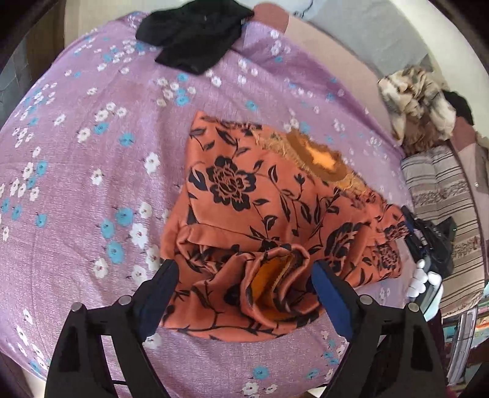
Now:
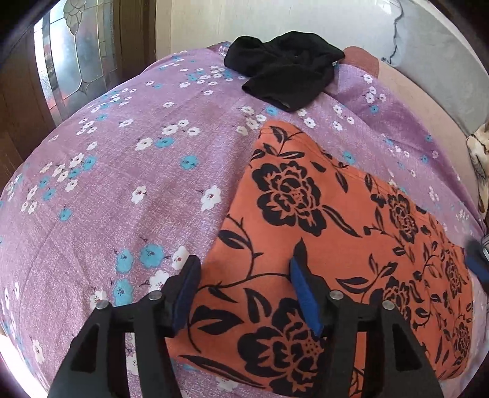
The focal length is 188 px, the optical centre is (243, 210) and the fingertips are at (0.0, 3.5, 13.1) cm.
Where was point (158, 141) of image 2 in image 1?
[95, 129]
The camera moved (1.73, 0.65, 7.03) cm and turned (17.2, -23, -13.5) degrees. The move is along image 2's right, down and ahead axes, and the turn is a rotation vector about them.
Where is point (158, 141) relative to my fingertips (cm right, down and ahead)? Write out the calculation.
In image 1: (95, 129)
Lens distortion: too large to triangulate
Estimated depth ≈ 21.2 cm
Right of the camera ≈ -10.9 cm
Down from the camera ≈ -8.8 cm
Offset = (right, down, depth) − fingertips = (-10.9, -8.8, 21.2) − (0.0, 3.5, 13.1) = (-10.9, -12.3, 8.1) cm
Between the fingers? no
